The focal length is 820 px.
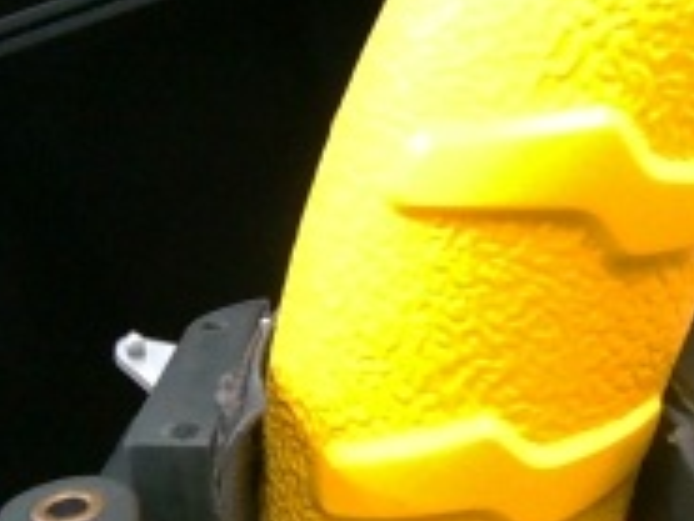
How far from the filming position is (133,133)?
1.064m

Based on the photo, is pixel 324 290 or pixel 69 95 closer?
pixel 324 290

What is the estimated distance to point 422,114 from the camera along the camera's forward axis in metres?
0.072

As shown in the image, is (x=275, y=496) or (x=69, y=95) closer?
(x=275, y=496)

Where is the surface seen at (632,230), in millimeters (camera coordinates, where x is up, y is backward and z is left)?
(3, -71, -25)

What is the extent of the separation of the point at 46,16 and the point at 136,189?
231 millimetres

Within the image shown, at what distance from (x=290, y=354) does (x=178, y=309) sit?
109.3 centimetres

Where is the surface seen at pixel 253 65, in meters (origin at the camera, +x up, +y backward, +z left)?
(0.245, -1.056, 0.117)

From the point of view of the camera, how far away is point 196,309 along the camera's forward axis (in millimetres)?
1153

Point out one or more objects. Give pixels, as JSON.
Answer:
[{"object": "yellow ring", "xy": [515, 436]}]

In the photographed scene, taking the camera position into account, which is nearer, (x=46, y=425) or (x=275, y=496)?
(x=275, y=496)

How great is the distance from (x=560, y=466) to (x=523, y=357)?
0.012m

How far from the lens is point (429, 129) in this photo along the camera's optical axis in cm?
7.1

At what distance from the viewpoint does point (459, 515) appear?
0.077m

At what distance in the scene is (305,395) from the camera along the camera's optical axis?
0.263 feet

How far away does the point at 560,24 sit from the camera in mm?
67

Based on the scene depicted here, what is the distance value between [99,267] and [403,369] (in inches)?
43.17

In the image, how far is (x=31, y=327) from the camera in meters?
1.131
